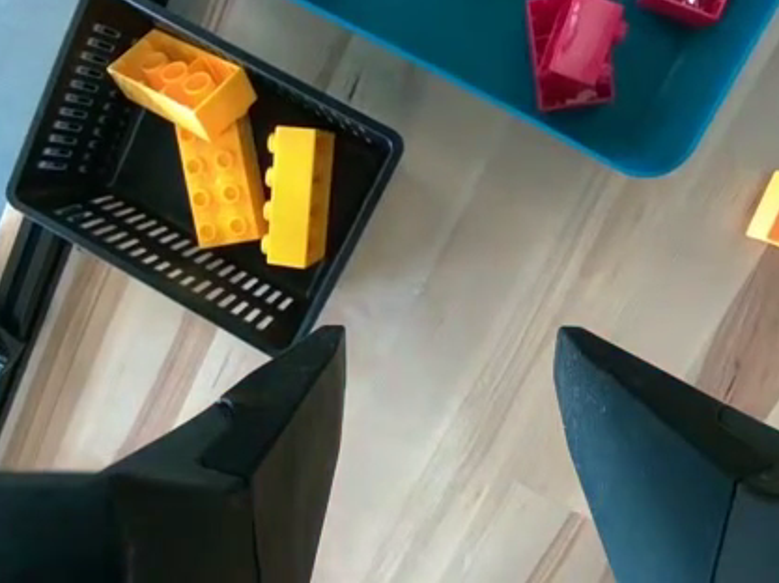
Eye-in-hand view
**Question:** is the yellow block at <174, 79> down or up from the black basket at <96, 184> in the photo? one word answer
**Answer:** up

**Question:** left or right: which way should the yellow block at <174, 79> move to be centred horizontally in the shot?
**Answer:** right

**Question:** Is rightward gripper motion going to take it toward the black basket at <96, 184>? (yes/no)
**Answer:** no

